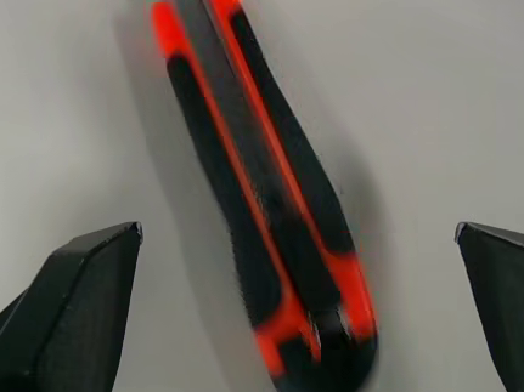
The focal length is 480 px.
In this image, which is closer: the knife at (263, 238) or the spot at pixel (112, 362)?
the spot at pixel (112, 362)
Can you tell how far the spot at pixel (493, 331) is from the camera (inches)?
3.5 inches
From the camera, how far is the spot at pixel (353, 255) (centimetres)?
14.4 centimetres
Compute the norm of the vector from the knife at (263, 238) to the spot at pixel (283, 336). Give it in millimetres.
29 millimetres
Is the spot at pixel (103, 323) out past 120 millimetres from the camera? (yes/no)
no
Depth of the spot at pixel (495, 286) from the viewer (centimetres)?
9.0 centimetres
